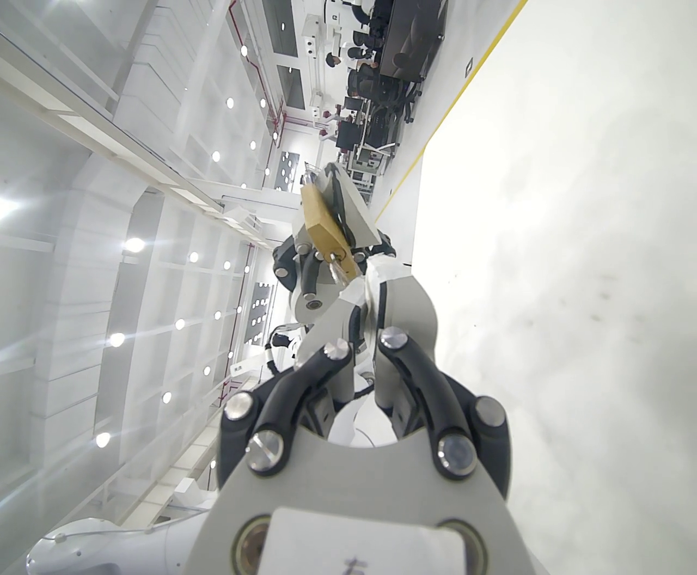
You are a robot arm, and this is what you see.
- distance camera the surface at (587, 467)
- 169 mm
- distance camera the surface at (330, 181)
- 138 mm
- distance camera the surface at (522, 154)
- 288 mm
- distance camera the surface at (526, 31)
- 302 mm
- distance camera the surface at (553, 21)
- 255 mm
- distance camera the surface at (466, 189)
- 408 mm
